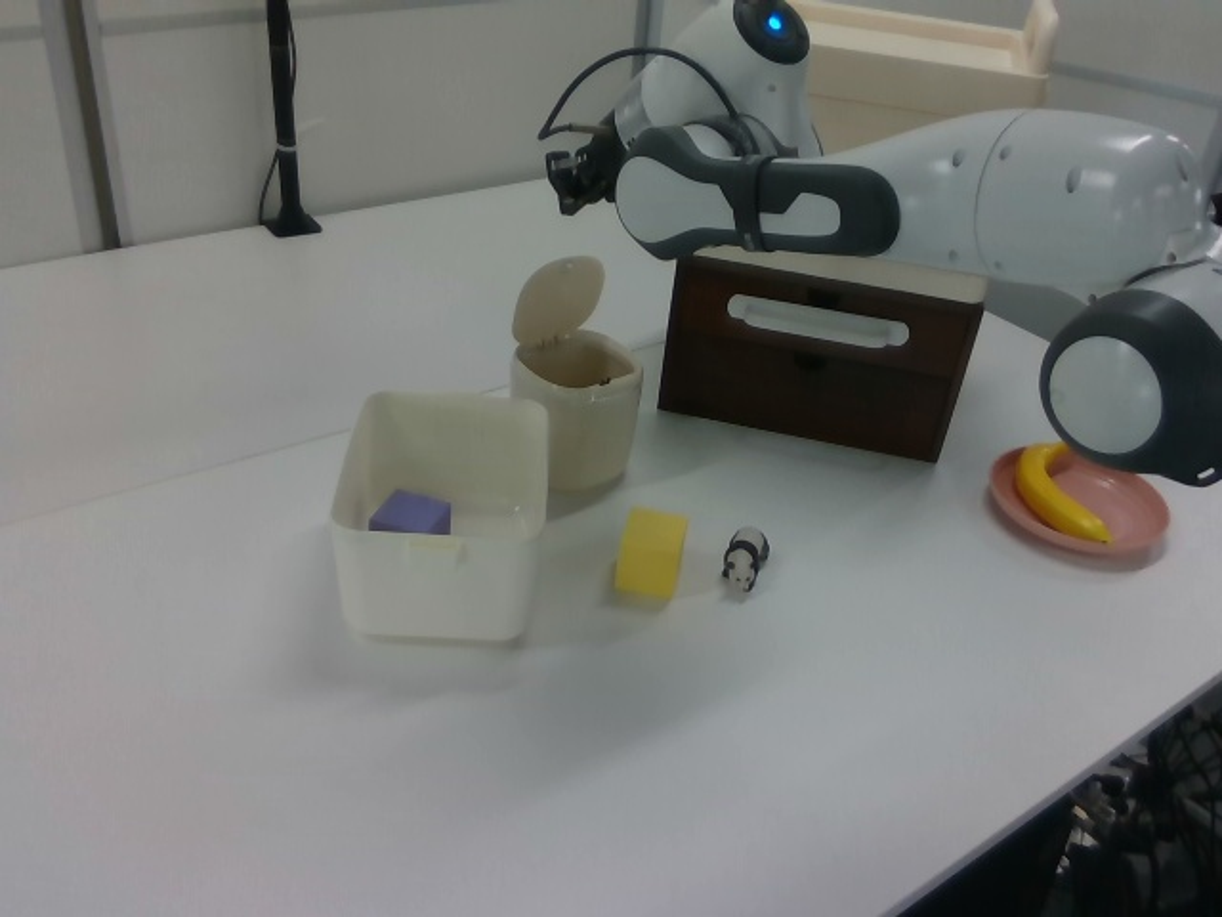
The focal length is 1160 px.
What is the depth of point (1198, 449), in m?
0.622
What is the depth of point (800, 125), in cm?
91.9
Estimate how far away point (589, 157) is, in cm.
108.2
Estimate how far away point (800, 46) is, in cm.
90.1
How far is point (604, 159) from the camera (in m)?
1.065
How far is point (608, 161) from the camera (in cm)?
106.2
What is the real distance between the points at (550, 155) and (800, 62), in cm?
28.5
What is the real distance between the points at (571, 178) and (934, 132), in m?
0.466
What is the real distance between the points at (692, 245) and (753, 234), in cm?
6.9
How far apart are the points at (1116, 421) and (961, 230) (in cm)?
17.6
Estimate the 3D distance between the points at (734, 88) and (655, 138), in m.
0.084
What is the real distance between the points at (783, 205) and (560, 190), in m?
0.380
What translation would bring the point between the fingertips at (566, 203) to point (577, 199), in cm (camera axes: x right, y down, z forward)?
1.3, 0.5, -4.1
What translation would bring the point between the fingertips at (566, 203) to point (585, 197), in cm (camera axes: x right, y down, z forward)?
2.1, 0.4, -4.3
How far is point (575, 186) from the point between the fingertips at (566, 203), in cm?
5.5
